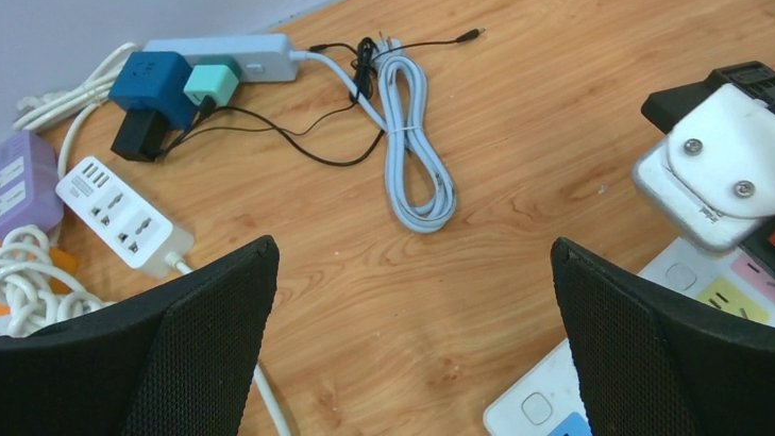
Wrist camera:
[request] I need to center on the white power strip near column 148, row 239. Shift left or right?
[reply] left
